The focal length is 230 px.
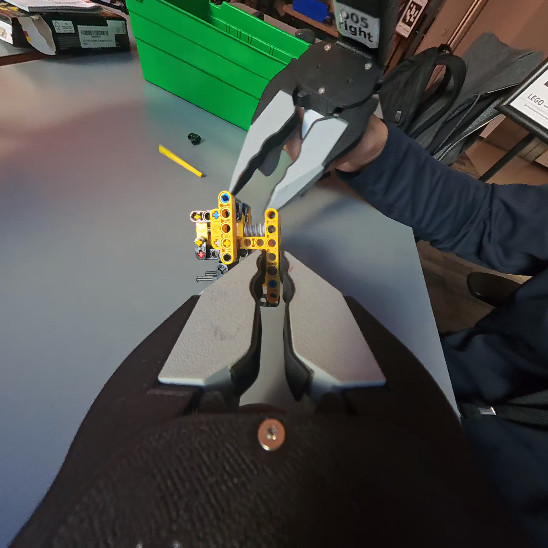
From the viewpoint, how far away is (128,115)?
303 mm

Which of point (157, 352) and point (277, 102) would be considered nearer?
point (157, 352)

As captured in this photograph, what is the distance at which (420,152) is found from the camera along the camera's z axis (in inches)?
11.88

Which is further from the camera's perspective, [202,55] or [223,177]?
[202,55]

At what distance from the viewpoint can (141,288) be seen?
17.4cm

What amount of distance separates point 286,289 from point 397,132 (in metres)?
0.301

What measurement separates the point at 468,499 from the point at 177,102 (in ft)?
1.595

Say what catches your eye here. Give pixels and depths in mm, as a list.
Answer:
- green bin (207, 68): 323 mm
- yellow stick (180, 161): 271 mm
- yellow lego build (237, 234): 143 mm

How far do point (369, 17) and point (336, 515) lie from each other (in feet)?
0.846

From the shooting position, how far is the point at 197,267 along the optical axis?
7.83 inches

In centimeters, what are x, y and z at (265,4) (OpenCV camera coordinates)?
(-13.6, -422.5, 360.4)

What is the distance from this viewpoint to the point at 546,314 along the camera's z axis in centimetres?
24.9

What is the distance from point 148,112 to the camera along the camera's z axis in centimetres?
32.0

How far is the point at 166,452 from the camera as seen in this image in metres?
0.047

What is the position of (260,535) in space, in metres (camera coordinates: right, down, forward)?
(-0.002, 0.043, 0.038)

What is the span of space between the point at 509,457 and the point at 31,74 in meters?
0.688

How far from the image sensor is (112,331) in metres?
0.152

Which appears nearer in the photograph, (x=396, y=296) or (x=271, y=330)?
(x=271, y=330)
